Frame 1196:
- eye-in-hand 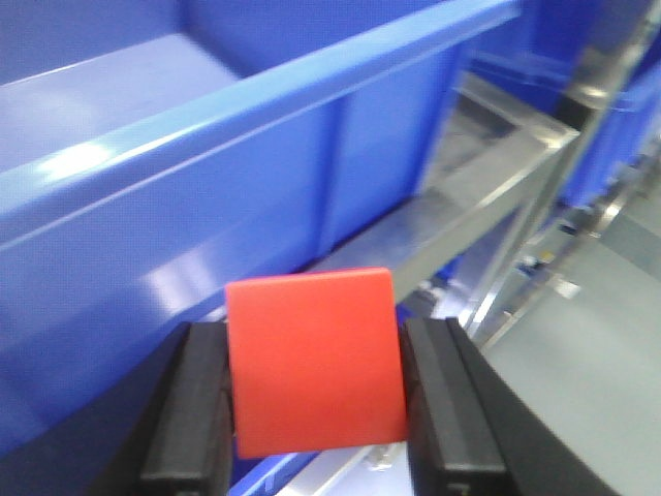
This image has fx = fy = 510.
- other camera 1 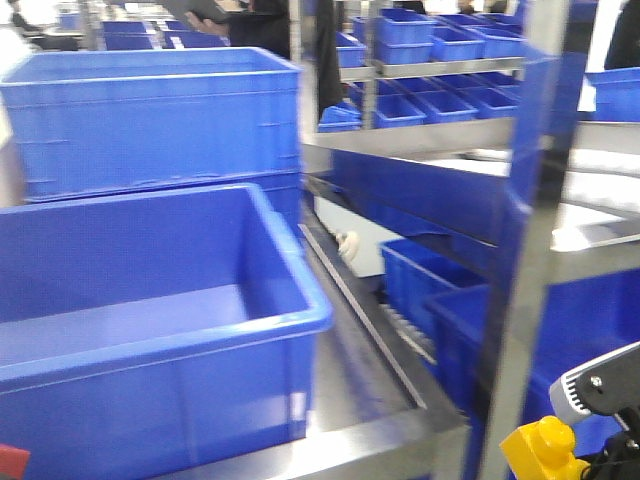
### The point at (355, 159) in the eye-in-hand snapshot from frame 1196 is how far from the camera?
29.2 cm

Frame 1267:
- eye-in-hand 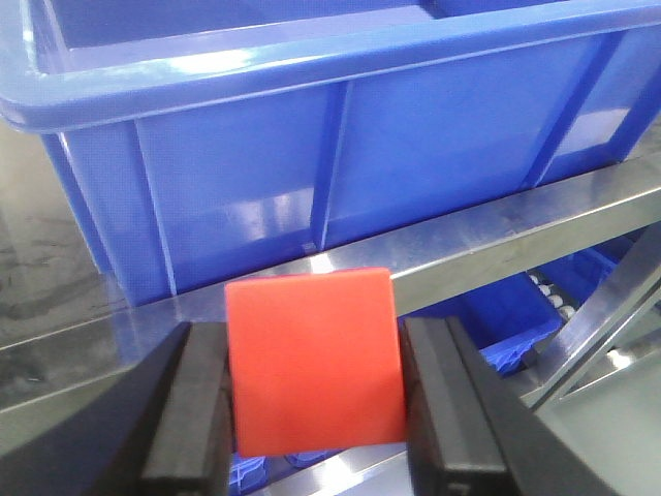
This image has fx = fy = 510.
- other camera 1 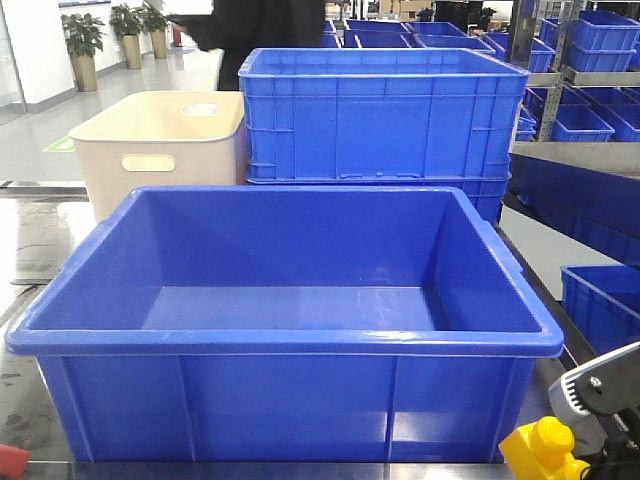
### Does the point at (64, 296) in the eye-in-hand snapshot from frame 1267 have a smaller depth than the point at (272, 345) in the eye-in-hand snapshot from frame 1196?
no

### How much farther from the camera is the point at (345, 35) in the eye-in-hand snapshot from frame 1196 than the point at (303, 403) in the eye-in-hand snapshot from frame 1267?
29.0 cm

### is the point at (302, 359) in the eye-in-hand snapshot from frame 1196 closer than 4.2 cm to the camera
no

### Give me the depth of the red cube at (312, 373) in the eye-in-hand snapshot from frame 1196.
10.3 cm

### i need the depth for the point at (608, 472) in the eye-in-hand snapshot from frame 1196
112.3 cm

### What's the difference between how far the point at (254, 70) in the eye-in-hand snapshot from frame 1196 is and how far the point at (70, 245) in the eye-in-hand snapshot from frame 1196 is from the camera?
31.9 cm

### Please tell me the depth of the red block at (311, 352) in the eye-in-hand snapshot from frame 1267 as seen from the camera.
10.3 cm

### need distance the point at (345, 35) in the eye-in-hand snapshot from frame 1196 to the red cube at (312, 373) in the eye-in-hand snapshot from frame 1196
34.0 cm

